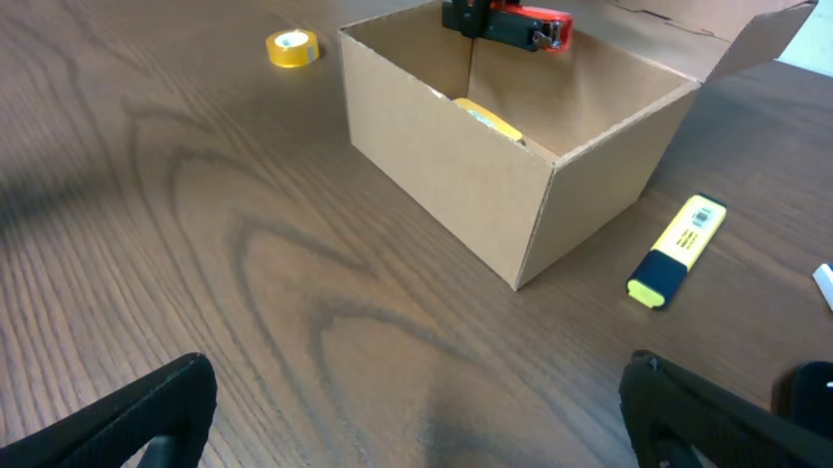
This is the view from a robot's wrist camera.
Is the left half of the image free of the yellow tape roll?
No.

If this photo were printed on clear film and viewed from the front, would the yellow tape roll be on the right or left of the lid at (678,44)?
Left.

If only the left half of the picture were kept, would the lid be cropped out?
Yes.

